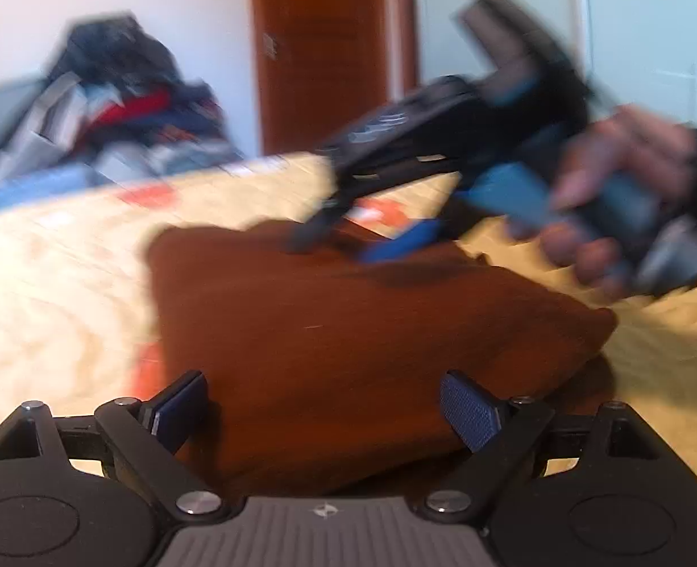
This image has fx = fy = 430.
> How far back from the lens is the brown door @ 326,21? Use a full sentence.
The camera's distance to the brown door @ 326,21 comes out to 7.5 ft.
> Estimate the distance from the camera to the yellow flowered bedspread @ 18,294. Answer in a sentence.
The distance from the camera to the yellow flowered bedspread @ 18,294 is 1.0 ft.
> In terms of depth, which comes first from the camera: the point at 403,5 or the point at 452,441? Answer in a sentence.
Between the point at 403,5 and the point at 452,441, the one more in the foreground is the point at 452,441.
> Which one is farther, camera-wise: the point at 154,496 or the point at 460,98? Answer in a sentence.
Depth comparison of the point at 154,496 and the point at 460,98: the farther is the point at 460,98.
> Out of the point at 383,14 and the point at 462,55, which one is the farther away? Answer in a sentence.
Of the point at 383,14 and the point at 462,55, the one farther from the camera is the point at 383,14.
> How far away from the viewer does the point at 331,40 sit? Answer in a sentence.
From where the picture was taken, the point at 331,40 is about 7.7 ft away.
